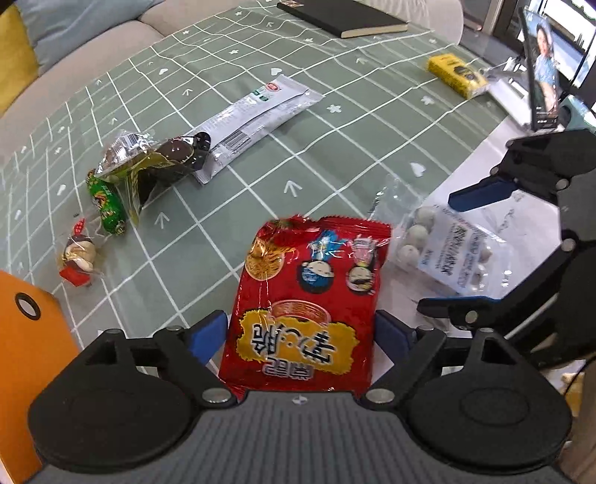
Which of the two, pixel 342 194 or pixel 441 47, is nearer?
pixel 342 194

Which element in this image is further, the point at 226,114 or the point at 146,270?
the point at 226,114

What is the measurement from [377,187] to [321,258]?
3.67 inches

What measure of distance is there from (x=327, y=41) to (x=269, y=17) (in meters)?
0.151

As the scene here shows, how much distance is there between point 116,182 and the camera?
19.6cm

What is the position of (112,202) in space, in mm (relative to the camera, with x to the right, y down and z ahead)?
(-155, -39, 192)

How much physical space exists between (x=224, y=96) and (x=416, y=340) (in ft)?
0.937

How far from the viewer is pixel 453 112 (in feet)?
0.800

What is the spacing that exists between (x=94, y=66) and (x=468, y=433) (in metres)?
0.697

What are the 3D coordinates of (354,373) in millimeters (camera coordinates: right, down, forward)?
(28, 61, 128)

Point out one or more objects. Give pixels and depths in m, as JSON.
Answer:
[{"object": "crumpled green-and-dark packet", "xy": [155, 164], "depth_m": 0.178}, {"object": "red noodle snack bag", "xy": [308, 298], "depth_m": 0.139}, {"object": "long grey wrapper", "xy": [257, 114], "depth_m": 0.228}, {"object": "little red-and-white sweet", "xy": [79, 257], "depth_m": 0.165}, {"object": "small green packet", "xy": [108, 209], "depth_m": 0.187}]

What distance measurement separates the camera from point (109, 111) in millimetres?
279

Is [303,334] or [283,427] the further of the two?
[303,334]

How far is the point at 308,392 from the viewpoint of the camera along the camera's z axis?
64 millimetres

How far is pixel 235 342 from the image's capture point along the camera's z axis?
137mm

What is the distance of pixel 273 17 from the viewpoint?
349 millimetres

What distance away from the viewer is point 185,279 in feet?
0.600

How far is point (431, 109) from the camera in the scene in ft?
0.803
